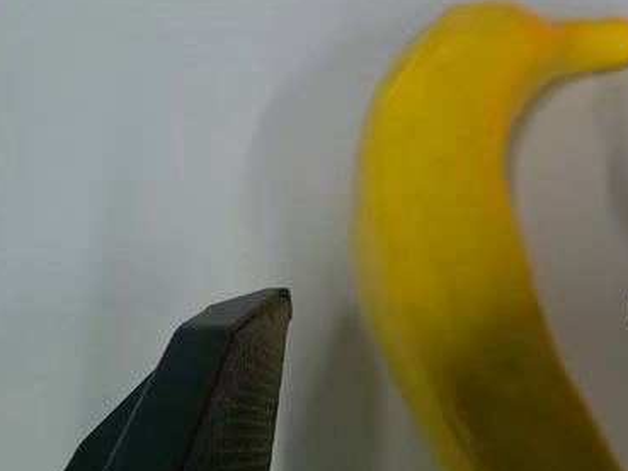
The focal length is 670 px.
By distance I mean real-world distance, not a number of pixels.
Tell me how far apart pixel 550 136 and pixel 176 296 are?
91 millimetres

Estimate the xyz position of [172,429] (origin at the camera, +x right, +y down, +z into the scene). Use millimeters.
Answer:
(-13, 19, 66)

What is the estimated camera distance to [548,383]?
0.325ft

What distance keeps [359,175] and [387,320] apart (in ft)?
0.09

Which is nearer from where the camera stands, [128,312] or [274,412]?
[274,412]

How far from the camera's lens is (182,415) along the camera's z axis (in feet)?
0.22

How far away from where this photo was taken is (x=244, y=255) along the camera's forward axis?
0.474 ft

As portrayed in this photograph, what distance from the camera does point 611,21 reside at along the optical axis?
0.16m

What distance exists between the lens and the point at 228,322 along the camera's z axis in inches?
3.26

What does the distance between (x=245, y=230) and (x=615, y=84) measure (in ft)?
0.31

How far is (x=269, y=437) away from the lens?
0.10m

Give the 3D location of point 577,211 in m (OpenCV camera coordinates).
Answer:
(0.057, -0.005, 0.141)

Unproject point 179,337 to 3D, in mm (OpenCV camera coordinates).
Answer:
(-15, 12, 79)

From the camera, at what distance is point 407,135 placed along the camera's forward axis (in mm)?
123

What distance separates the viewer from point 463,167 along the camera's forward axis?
4.69 inches

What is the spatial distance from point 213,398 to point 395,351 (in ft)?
0.14

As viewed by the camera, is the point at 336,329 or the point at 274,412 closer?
the point at 274,412

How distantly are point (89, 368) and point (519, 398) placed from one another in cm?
8.4

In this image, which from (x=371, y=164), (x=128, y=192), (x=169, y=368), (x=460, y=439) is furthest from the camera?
(x=128, y=192)

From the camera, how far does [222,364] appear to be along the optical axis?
0.07 meters

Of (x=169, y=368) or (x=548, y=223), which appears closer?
(x=169, y=368)

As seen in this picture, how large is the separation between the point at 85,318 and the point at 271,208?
0.144 ft

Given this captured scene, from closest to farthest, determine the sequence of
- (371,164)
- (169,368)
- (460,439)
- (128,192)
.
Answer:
1. (169,368)
2. (460,439)
3. (371,164)
4. (128,192)
